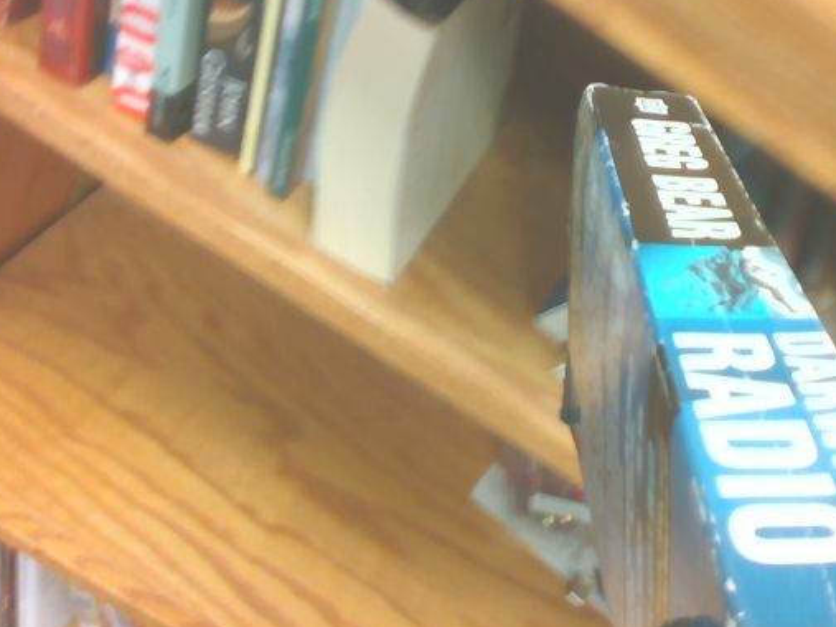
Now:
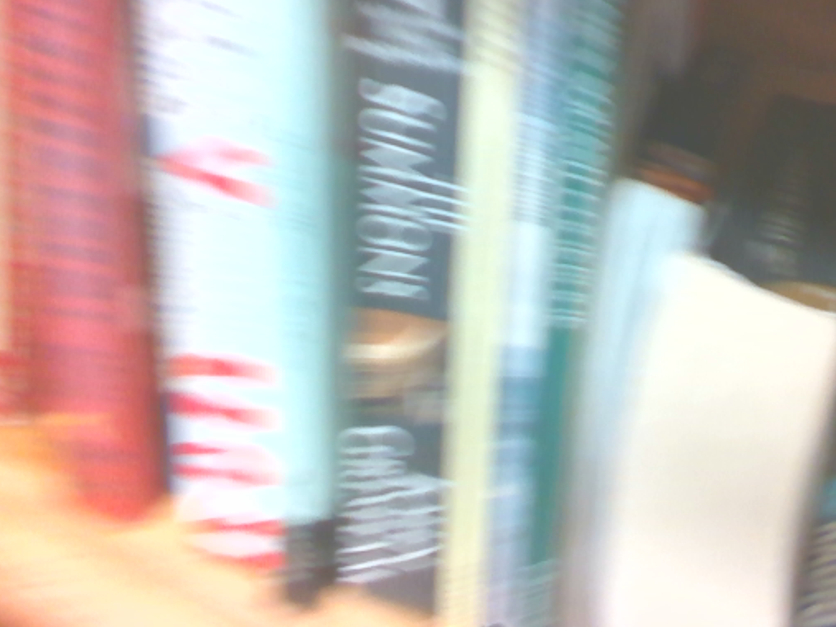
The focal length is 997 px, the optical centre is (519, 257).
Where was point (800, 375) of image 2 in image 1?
[406, 58]
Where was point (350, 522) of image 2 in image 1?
[198, 101]
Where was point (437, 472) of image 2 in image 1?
[246, 81]
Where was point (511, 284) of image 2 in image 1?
out of view
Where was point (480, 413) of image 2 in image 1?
[268, 55]
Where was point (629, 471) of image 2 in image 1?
[333, 91]
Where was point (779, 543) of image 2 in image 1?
[392, 130]
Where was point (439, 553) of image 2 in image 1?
[240, 124]
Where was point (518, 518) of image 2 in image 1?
[282, 111]
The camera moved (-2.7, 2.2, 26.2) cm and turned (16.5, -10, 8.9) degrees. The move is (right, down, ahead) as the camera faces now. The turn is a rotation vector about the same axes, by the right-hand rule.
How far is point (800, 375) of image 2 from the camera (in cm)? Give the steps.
In image 1: (406, 58)
Lens distortion: small
Without the rotation = (406, 58) rotated by (-16.5, 10, -8.9) degrees = (575, 354)
Parallax in x = 575 - 800 = -225 px
Pixels from centre = 575 - 519 = 56 px
Depth = (focal length · move right - pixels from centre · move ahead) / parallax = (997 · (-2.7) - 56 · 26.2) / (-225) = (-2691.9 - 1467.2) / (-225) = -4159.1 / (-225) = 18.5 cm
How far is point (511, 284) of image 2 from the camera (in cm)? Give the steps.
In image 1: out of view, so can't triangulate
Estimated depth ≈ 21.7 cm
